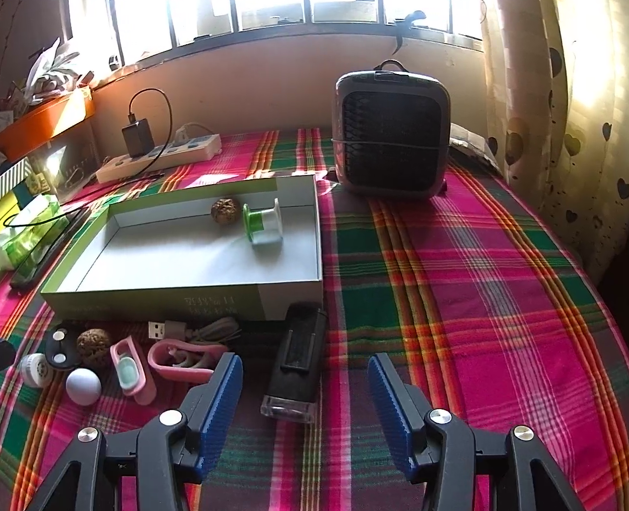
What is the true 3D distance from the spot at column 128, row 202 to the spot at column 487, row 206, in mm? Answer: About 407 mm.
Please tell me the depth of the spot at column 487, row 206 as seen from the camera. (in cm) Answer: The camera is 30.0 cm from the spot at column 487, row 206.
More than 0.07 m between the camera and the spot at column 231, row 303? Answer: Yes.
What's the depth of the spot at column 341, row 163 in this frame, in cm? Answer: That's 29.2 cm.
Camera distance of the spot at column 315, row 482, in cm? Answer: 11.2 cm from the camera.
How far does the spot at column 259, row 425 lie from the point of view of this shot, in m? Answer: It's 0.137 m away.
